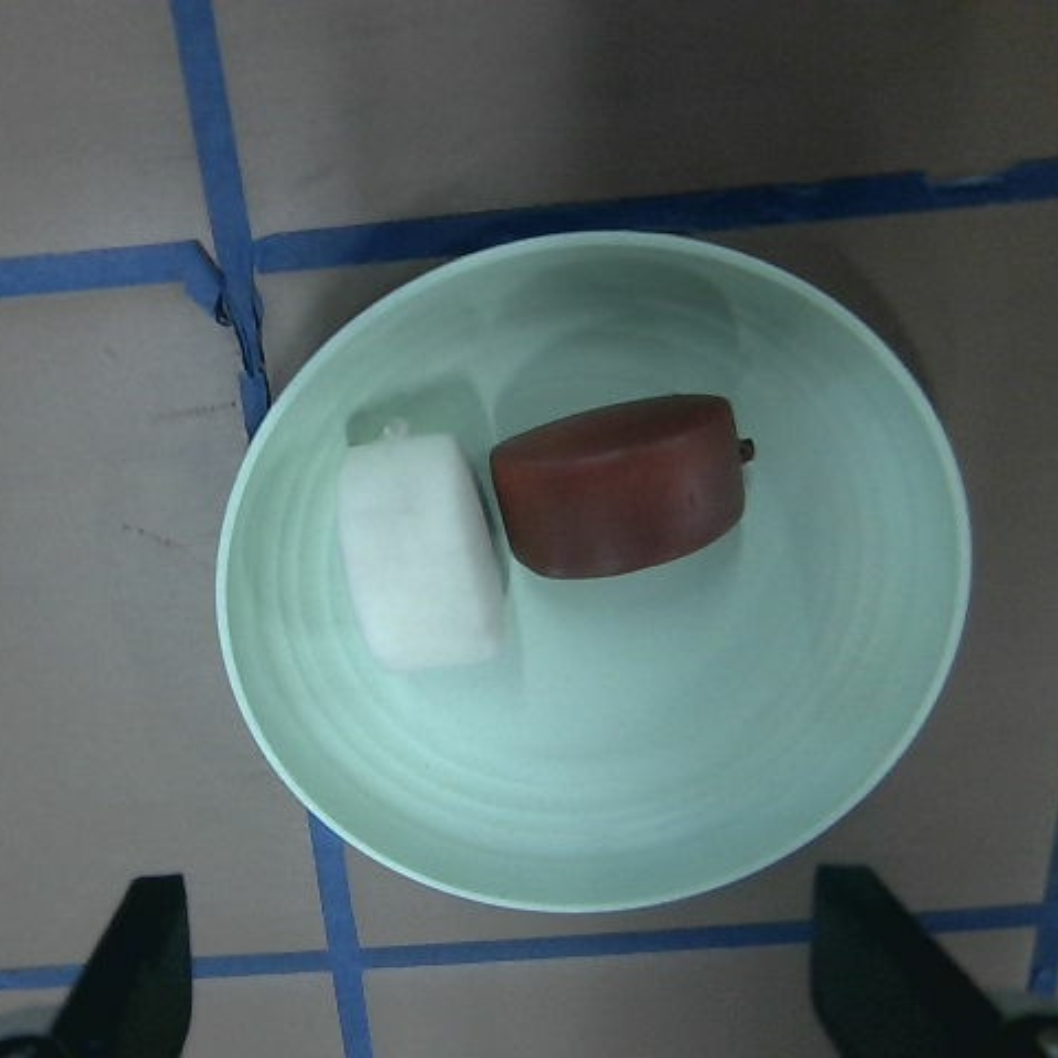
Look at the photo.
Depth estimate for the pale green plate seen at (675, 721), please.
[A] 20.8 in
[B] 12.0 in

B

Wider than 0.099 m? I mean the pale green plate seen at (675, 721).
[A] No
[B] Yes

B

